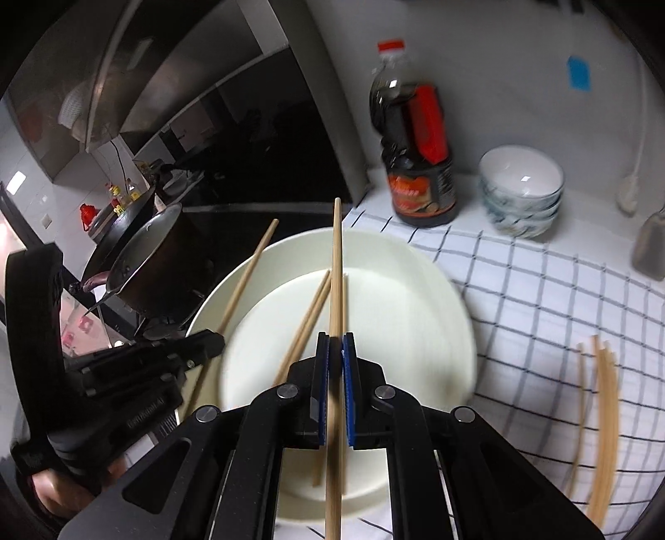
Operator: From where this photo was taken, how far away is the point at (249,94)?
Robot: The point at (249,94) sits about 308mm away.
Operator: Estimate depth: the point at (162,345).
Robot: The point at (162,345) sits about 149mm away.
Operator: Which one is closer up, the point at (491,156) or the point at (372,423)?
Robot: The point at (372,423) is closer to the camera.
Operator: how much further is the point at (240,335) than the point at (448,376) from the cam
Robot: Roughly 108mm.
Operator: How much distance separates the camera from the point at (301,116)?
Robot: 315mm from the camera.
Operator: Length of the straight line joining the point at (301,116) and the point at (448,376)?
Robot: It's about 378mm.
